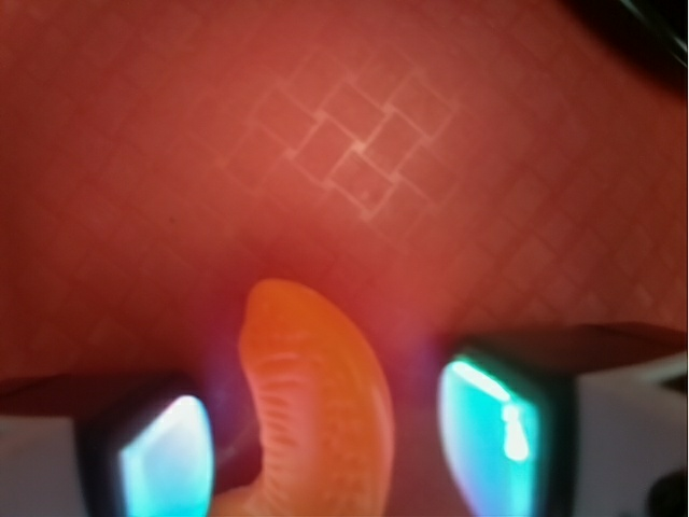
[INFO] orange crescent pixel: <317, 409>
[INFO] lens-to-pixel <545, 239> distance: 6.3 centimeters
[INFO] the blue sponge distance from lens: can't see any blue sponge
